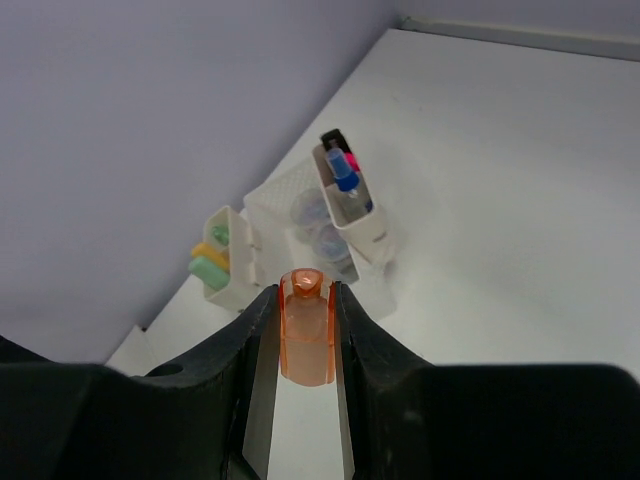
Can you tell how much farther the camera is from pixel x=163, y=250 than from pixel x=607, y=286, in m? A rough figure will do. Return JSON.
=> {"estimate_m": 0.31}
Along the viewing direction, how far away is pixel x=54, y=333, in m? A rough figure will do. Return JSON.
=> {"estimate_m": 0.62}
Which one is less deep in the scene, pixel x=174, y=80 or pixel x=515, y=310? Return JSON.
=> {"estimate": "pixel x=515, y=310"}
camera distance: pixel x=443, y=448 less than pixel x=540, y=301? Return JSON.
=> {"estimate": true}
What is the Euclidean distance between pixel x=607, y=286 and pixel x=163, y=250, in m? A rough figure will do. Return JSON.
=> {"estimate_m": 0.62}
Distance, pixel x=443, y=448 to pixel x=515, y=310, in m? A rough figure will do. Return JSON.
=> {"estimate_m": 0.41}
